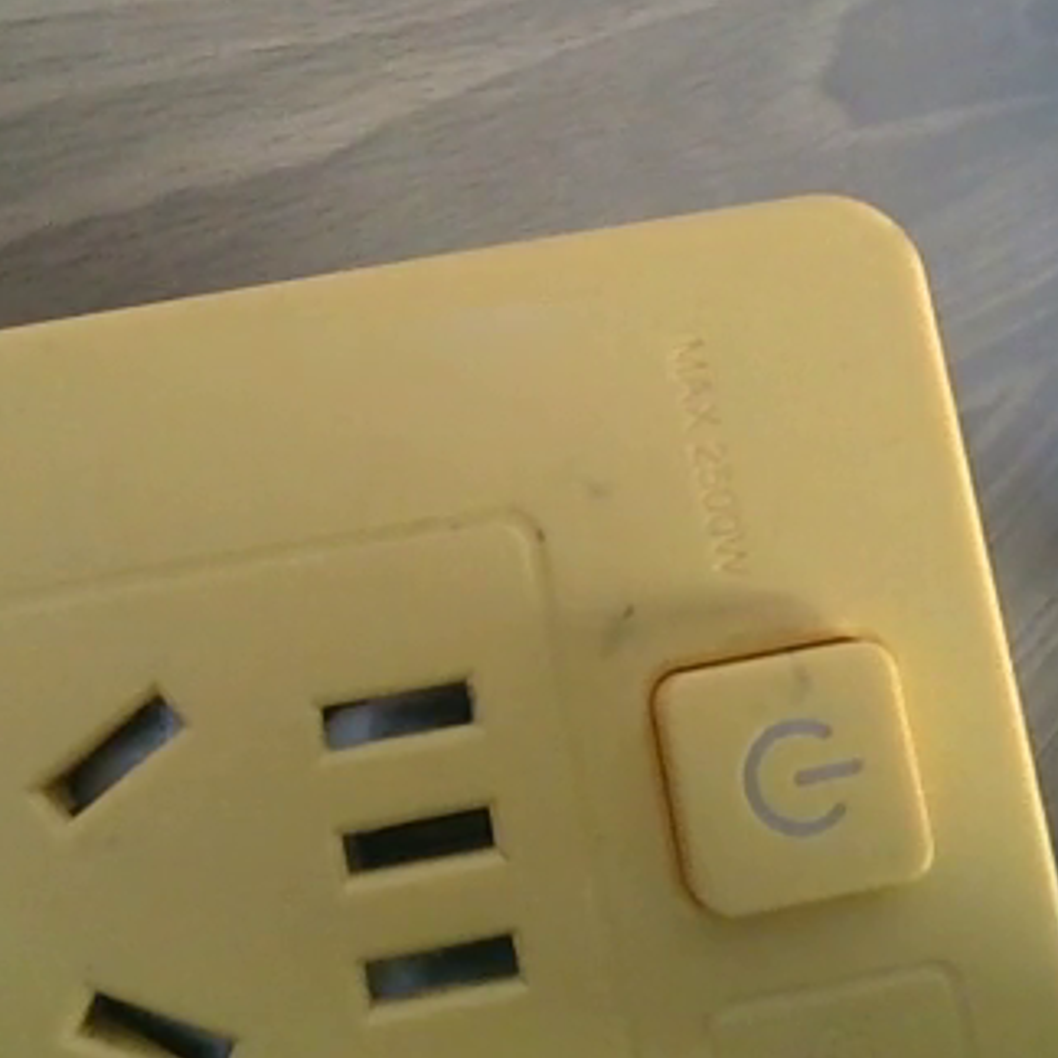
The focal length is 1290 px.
For someone standing behind the camera and facing the same way, is the socket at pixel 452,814 to their left or right of the small button at pixel 791,775? Left.
In a Ken Burns effect going from the socket to the small button at pixel 791,775, does the view drift left or right? Right.
